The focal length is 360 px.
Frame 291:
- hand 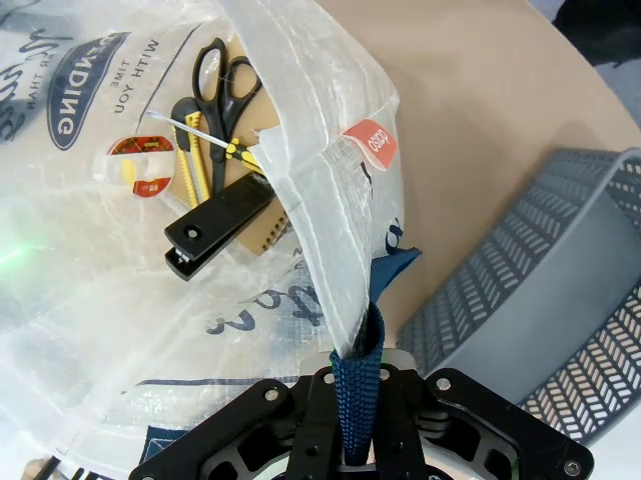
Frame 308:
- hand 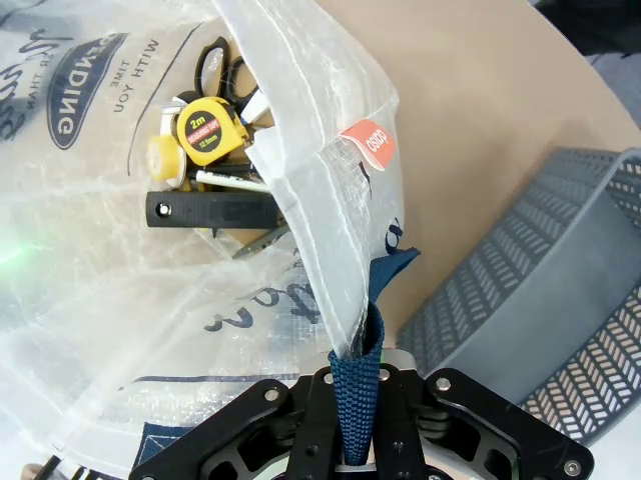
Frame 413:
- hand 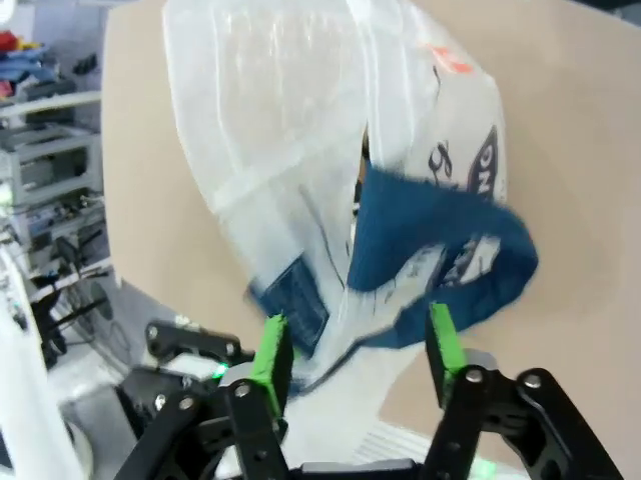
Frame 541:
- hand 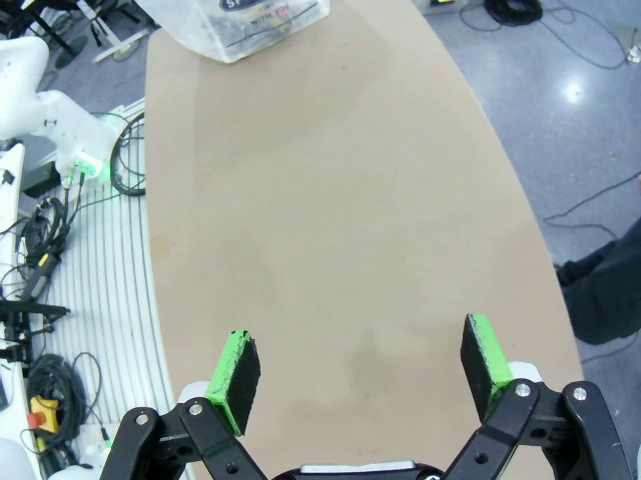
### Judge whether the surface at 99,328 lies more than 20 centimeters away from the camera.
Yes.

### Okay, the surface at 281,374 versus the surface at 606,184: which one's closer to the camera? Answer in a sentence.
Between the surface at 281,374 and the surface at 606,184, the one more in the foreground is the surface at 281,374.

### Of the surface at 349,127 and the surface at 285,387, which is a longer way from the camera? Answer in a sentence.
Of the surface at 349,127 and the surface at 285,387, the one sitting further away is the surface at 349,127.

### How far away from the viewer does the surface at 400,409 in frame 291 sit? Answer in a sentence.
The depth of the surface at 400,409 in frame 291 is 8.9 centimeters.

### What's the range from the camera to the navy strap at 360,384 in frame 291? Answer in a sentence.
The navy strap at 360,384 in frame 291 is at a depth of 8.6 centimeters.

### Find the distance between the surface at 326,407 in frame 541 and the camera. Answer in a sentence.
In camera coordinates, the surface at 326,407 in frame 541 has a depth of 39.6 centimeters.

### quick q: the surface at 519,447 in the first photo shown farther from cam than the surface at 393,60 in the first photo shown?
No.

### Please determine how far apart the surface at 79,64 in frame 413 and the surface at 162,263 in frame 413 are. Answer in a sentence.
The real-world distance between the surface at 79,64 in frame 413 and the surface at 162,263 in frame 413 is approximately 264.4 centimeters.

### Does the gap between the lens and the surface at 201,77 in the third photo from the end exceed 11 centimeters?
Yes.

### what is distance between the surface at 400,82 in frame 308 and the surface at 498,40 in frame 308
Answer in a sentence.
From the surface at 400,82 in frame 308 to the surface at 498,40 in frame 308 it is 9.8 centimeters.

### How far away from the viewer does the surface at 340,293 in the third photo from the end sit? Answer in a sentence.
The depth of the surface at 340,293 in the third photo from the end is 9.8 centimeters.

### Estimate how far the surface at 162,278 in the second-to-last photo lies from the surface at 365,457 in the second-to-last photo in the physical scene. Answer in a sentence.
The surface at 365,457 in the second-to-last photo and the surface at 162,278 in the second-to-last photo are 47.5 centimeters apart.

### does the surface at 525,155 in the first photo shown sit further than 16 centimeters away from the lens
Yes.

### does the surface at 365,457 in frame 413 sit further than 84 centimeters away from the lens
No.

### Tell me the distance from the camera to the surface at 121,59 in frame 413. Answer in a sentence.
The surface at 121,59 in frame 413 has a depth from the camera of 55.0 centimeters.

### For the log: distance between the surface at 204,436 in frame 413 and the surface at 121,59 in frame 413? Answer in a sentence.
The distance separating the surface at 204,436 in frame 413 and the surface at 121,59 in frame 413 is roughly 70.7 centimeters.

